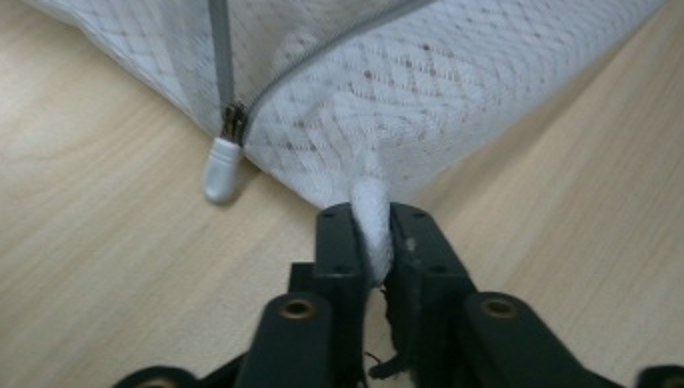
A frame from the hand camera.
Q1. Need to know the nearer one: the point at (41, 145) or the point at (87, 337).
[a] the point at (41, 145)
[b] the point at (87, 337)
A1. b

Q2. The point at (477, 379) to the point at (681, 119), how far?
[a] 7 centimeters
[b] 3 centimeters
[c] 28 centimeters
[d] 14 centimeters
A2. d

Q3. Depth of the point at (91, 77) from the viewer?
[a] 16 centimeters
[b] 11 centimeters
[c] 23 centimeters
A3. a

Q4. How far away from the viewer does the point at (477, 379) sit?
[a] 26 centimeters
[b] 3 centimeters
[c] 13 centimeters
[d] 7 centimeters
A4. d

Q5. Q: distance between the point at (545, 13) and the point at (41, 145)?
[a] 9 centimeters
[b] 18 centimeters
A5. b

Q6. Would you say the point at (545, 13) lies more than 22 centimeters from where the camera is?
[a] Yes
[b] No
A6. b

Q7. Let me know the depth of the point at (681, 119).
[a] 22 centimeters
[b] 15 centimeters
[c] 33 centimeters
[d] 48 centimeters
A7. b

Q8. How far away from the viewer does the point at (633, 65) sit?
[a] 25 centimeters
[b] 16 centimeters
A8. b

